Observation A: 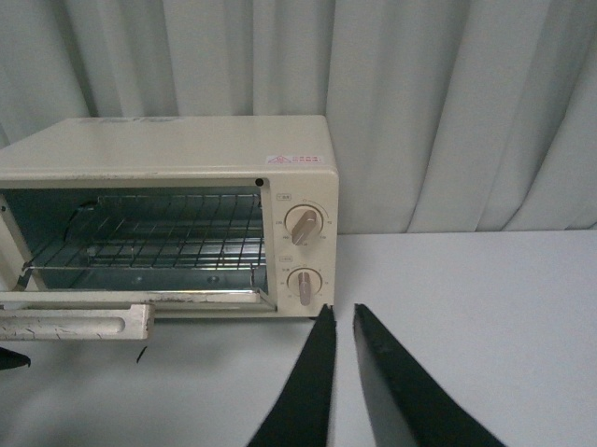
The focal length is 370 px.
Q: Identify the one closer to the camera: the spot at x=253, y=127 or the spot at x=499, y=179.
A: spot at x=253, y=127
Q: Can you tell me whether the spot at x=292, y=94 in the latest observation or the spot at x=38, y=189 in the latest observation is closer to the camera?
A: spot at x=38, y=189 in the latest observation
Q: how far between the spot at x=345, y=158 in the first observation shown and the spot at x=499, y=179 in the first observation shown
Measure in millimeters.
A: 243
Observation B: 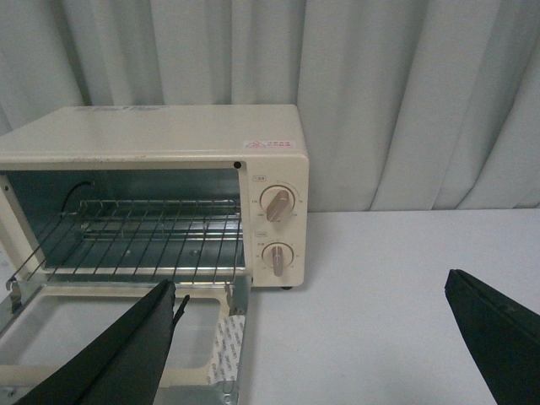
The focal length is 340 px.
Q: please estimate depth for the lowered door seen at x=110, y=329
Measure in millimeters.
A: 77
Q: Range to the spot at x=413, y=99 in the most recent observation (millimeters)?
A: 483
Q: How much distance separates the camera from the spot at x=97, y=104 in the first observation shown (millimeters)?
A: 510
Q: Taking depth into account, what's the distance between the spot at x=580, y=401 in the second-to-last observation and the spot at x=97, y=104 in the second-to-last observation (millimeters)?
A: 666
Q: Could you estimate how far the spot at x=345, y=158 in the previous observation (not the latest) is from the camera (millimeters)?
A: 539
